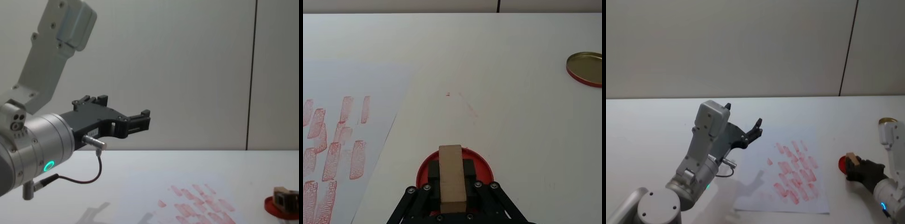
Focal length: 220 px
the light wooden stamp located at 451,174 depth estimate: 15.7 cm
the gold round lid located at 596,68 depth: 29.4 cm
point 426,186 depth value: 14.8 cm
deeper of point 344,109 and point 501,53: point 501,53
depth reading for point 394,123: 24.3 cm
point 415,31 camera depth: 36.7 cm
